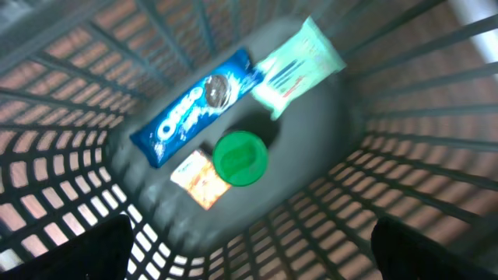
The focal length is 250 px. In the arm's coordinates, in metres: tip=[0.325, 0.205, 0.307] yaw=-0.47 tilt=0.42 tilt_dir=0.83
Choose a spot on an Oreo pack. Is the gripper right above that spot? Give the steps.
Oreo pack: at (192, 112)
Going straight down, the gripper lands at: (229, 160)
Gap right in the image ≈ -0.049 m
Gap up in the image ≈ 0.058 m
Image right, in the arm's axes = (cos(yaw), sin(yaw)) = (cos(-0.47), sin(-0.47)) = (0.892, -0.453)
Image up, in the arm's axes = (-sin(yaw), cos(yaw)) = (0.453, 0.892)
Move = gap right × image right + gap up × image up = -0.049 × (0.892, -0.453) + 0.058 × (0.453, 0.892) = (-0.017, 0.074) m
Goal = tip + move = (0.325, 0.205) + (-0.017, 0.074) = (0.308, 0.279) m
Distance to move = √((-0.017)² + 0.074²) = 0.076 m
Lined up (within 0.02 m)? 0.076 ≥ 0.02, so no
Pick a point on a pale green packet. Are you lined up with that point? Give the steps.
Pale green packet: at (305, 61)
Going straight down, the gripper lands at: (229, 160)
Gap right in the image ≈ 0.112 m
Gap up in the image ≈ 0.134 m
Image right, in the arm's axes = (cos(yaw), sin(yaw)) = (cos(-0.47), sin(-0.47)) = (0.892, -0.453)
Image up, in the arm's axes = (-sin(yaw), cos(yaw)) = (0.453, 0.892)
Move = gap right × image right + gap up × image up = 0.112 × (0.892, -0.453) + 0.134 × (0.453, 0.892) = (0.161, 0.069) m
Goal = tip + move = (0.325, 0.205) + (0.161, 0.069) = (0.486, 0.274) m
Distance to move = √(0.161² + 0.069²) = 0.175 m
Lined up (within 0.02 m)? 0.175 ≥ 0.02, so no
